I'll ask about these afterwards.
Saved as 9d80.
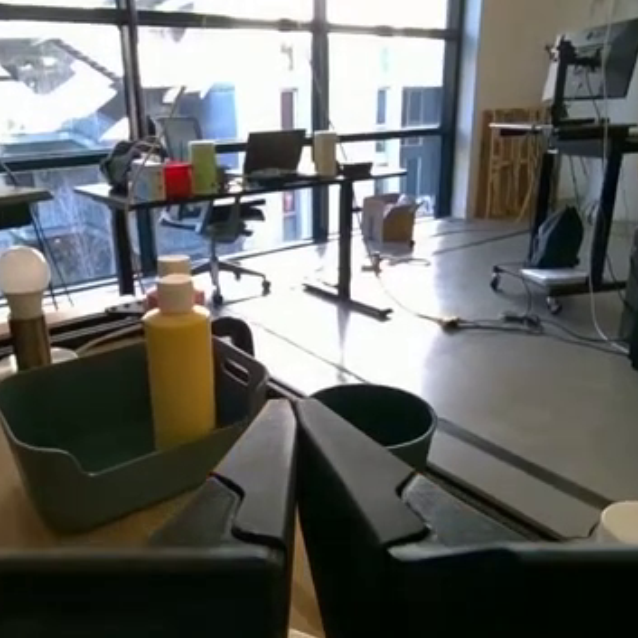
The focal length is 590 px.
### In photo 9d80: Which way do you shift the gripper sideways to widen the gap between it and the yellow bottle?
right

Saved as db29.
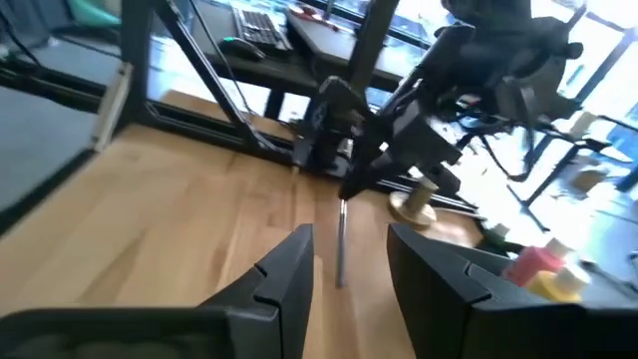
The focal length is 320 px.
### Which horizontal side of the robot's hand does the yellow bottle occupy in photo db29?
right

